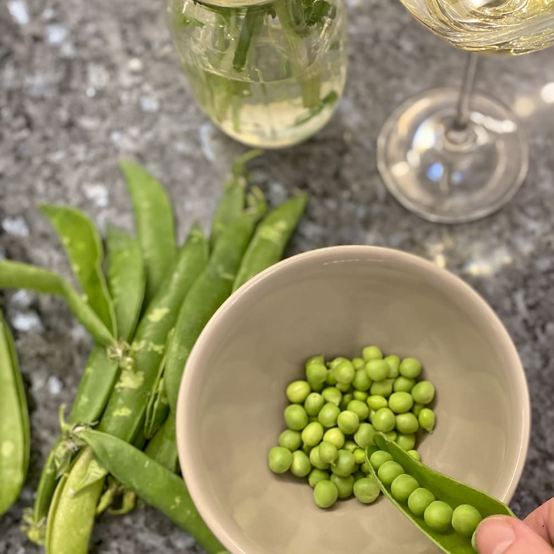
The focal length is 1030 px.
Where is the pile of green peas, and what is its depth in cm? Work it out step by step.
Location: (350, 421)
Edge pixels: (275, 473), (418, 360)
Size in the image = √((418 − 275)² + (473 − 360)²) = 182 px
Physical size ≈ 6.8 cm
Distance = focal length × physical size / size in the image = 1030 × 6.8 / 182 = 38.5 cm
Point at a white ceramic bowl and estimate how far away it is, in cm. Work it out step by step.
Location: (257, 404)
Edge pixels: (230, 551), (457, 278)
Size in the image = √((457 − 230)² + (551 − 278)²) = 355 px
Physical size ≈ 12.7 cm
Distance = focal length × physical size / size in the image = 1030 × 12.7 / 355 = 36.8 cm
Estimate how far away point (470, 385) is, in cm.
37.8
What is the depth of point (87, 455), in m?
0.402
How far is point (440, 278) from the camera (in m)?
0.364
